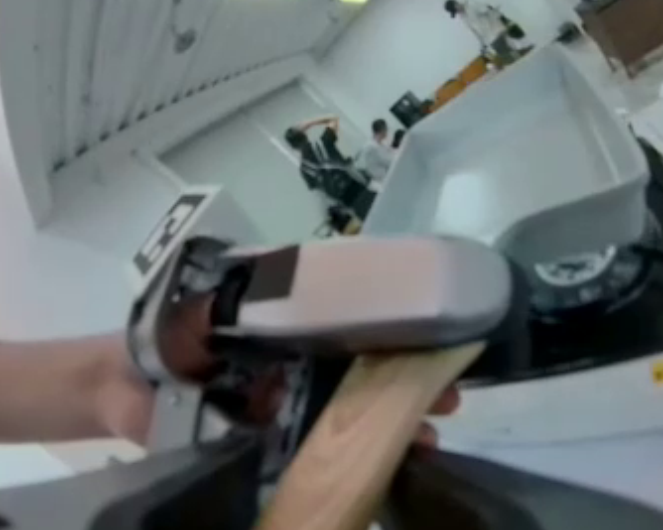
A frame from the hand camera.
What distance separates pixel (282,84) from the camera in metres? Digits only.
4.61
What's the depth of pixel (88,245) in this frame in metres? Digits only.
1.95
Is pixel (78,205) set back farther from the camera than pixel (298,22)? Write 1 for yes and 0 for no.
0
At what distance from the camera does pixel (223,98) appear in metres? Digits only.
3.44
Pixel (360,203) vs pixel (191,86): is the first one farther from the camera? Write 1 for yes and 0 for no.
0
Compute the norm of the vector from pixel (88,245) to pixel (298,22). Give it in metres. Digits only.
4.08
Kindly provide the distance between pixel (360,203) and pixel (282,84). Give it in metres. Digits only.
3.68
